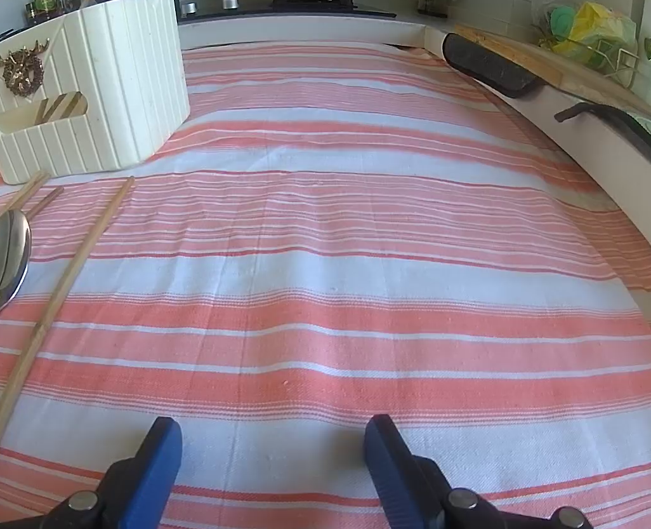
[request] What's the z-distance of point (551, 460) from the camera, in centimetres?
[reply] Its depth is about 11.0 cm.
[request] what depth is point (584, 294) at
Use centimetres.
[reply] I'd estimate 17.4 cm.
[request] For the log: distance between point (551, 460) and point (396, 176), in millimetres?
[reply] Roughly 184 mm in a straight line.
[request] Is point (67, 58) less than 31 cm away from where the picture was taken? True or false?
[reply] true
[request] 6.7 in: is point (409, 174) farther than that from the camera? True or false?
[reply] true
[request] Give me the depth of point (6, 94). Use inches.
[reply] It's roughly 7.7 in from the lens.
